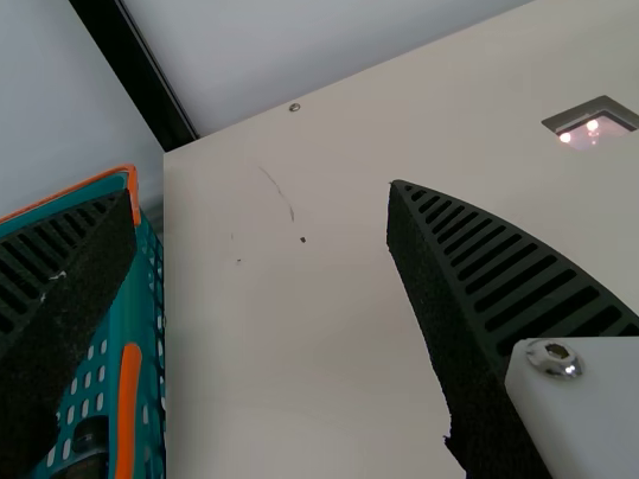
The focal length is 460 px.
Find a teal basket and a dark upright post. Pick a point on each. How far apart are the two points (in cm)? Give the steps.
Teal basket: pixel (149, 301), depth: about 35.9 cm
Dark upright post: pixel (112, 30), depth: about 46.6 cm
Gap in the image plane: about 25.9 cm
Depth gap = 46.6 - 35.9 = 10.7 cm
Total distance = sqrt(gap in the image plane^2 + depth gap^2) = sqrt(25.9^2 + 10.7^2) = 28.0 cm
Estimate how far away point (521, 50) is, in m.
0.481
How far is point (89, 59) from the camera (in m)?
0.512
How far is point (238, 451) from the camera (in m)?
0.289
